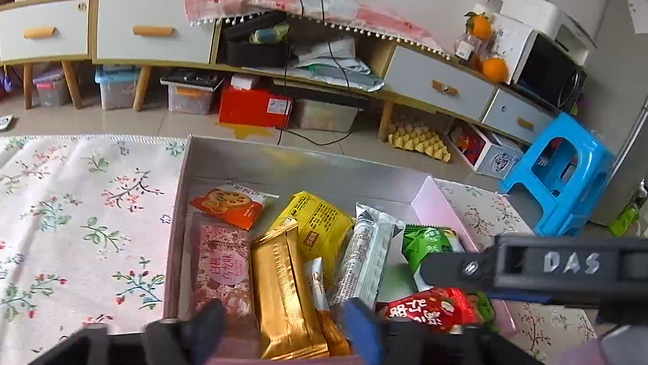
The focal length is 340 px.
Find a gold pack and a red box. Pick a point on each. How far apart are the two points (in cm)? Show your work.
Gold pack: pixel (286, 299), depth ≈ 19.4 cm
Red box: pixel (254, 105), depth ≈ 100.9 cm
Difference in the image plane ≈ 43.4 cm
Depth difference = 100.9 - 19.4 = 81.5 cm
Distance = √(difference in the image plane² + depth difference²) = √(43.4² + 81.5²) = 92.3 cm
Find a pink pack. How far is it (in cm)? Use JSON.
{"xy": [223, 277], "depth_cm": 20.2}
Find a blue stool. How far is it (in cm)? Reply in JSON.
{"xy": [559, 173], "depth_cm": 119.2}
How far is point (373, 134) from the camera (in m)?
1.215
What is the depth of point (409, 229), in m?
0.279
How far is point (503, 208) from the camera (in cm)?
42.8
